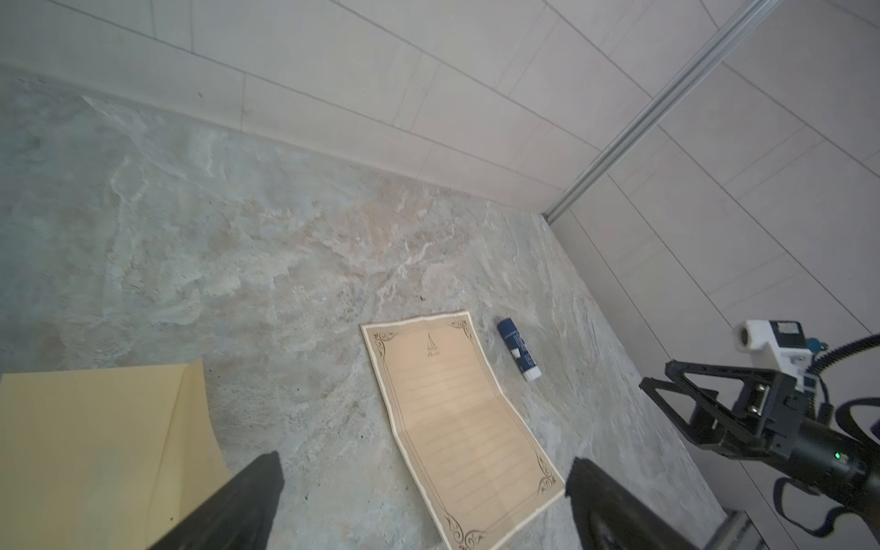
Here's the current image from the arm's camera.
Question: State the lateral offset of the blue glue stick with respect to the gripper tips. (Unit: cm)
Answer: 14.1 centimetres to the right

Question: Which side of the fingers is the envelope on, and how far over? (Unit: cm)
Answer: 22.9 centimetres to the left

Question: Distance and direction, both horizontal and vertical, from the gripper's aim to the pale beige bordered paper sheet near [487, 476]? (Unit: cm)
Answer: 7.6 centimetres to the right and 25.4 centimetres down

